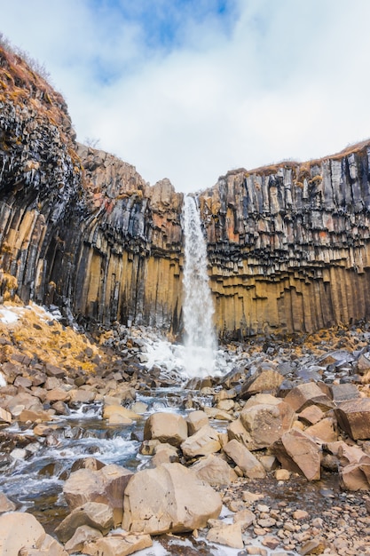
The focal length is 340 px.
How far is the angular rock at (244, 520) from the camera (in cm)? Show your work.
Edge pixels: (235, 523), (250, 511)
True span ≈ 21.2 cm
Span in pixels = sqrt((250 - 235)^2 + (523 - 511)^2) = 19 px
Depth = focal length * true span / span in pixels = 340 * 21.2 / 19 = 379.4 cm
